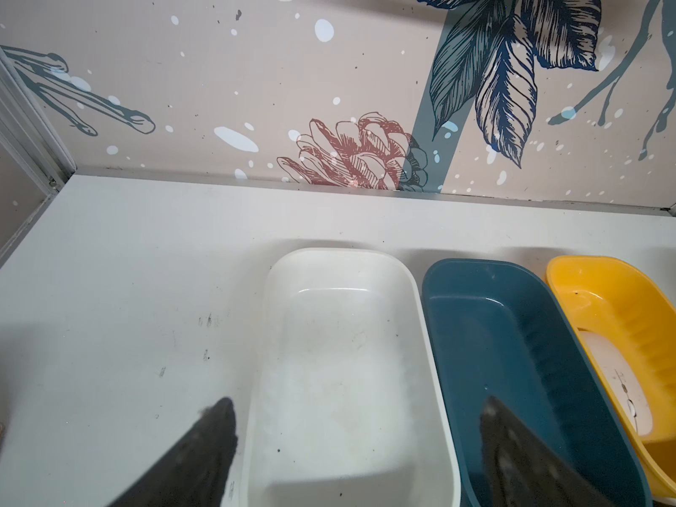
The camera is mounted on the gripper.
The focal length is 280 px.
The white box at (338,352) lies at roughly 0.33 m from the camera.
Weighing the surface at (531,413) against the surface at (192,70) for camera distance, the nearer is the surface at (531,413).
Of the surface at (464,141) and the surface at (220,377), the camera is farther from the surface at (464,141).
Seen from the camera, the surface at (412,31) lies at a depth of 0.36 m.
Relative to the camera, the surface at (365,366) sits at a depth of 0.32 m.
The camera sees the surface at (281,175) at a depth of 0.51 m.
